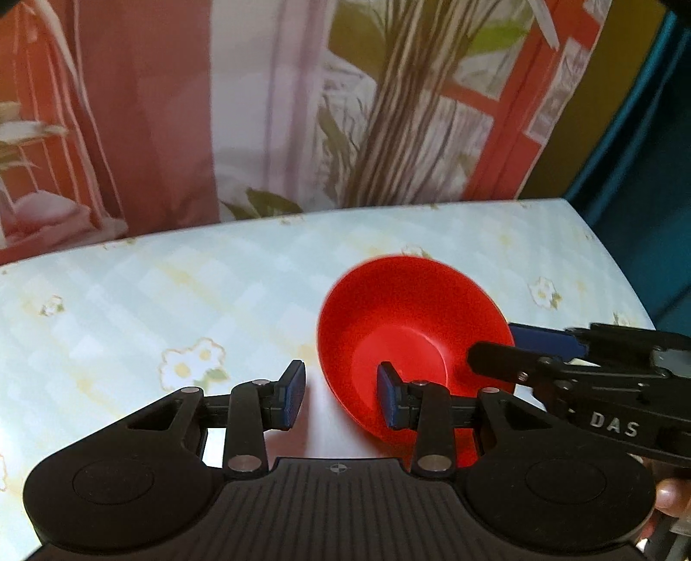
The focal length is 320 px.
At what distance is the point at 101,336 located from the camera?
177 millimetres

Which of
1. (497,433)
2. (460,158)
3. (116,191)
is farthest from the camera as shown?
(460,158)

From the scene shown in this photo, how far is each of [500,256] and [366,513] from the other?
28.6cm

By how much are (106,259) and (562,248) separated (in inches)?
18.29

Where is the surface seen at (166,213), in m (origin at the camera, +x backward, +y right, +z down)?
(-0.289, -0.175, -0.078)

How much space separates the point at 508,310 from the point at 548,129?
250mm

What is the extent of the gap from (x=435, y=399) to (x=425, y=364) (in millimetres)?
101

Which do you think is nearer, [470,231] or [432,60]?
[432,60]

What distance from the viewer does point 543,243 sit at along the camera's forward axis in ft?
1.009

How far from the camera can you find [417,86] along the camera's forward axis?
0.771 feet

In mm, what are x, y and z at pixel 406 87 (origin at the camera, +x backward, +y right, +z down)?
(-235, 60, -175)

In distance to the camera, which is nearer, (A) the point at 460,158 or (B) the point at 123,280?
(B) the point at 123,280

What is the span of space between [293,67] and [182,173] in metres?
0.137

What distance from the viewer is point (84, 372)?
16.0 cm

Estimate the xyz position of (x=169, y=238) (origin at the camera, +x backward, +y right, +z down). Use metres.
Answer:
(-0.238, -0.139, -0.042)

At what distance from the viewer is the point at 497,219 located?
0.317 metres

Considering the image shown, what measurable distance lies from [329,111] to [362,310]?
17.6 cm

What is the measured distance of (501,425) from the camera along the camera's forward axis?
0.225ft

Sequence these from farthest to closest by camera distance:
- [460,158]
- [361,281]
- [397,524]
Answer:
[460,158]
[361,281]
[397,524]

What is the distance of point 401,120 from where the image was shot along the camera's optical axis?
0.866ft

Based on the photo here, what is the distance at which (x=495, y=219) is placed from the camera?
0.317 metres

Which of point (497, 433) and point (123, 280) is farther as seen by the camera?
point (123, 280)

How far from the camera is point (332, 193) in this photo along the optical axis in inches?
12.84
